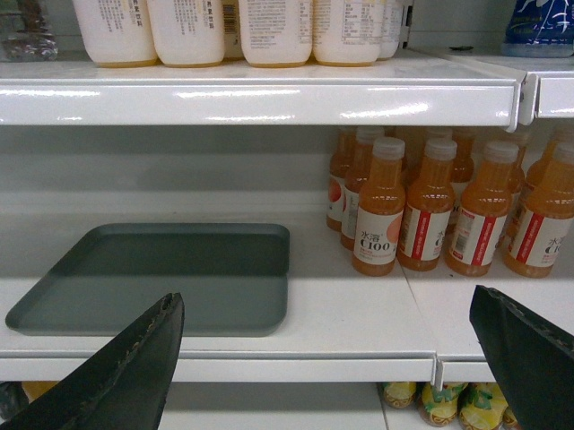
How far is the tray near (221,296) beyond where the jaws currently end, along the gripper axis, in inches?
It's 11.3 in.
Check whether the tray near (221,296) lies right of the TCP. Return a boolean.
false
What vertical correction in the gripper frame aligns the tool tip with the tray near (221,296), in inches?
The gripper should go 10.1 in down.
